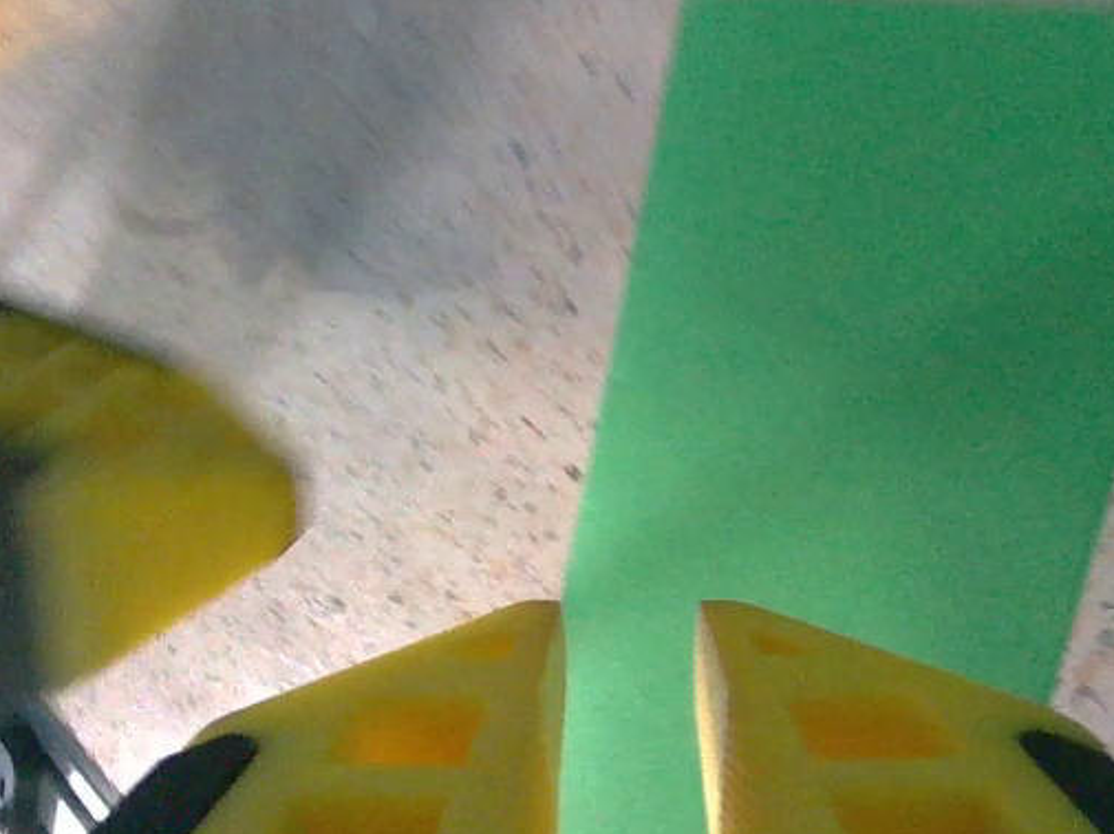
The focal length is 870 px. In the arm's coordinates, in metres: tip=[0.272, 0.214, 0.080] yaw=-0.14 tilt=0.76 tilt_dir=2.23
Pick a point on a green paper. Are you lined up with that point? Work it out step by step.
Green paper: at (918, 204)
Where the gripper would land if lowered vertically: (864, 529)
Gap right in the image ≈ 0.012 m
Gap up in the image ≈ 0.057 m
Image right, in the arm's axes = (cos(yaw), sin(yaw)) = (cos(-0.14), sin(-0.14)) = (0.990, -0.140)
Image up, in the arm's axes = (-sin(yaw), cos(yaw)) = (0.140, 0.990)
Move = gap right × image right + gap up × image up = 0.012 × (0.990, -0.140) + 0.057 × (0.140, 0.990) = (0.020, 0.055) m
Target = tip + move = (0.272, 0.214) + (0.020, 0.055) = (0.292, 0.269) m
Length of the move = √(0.020² + 0.055²) = 0.059 m
Lined up (within 0.02 m)? 0.059 ≥ 0.02, so no
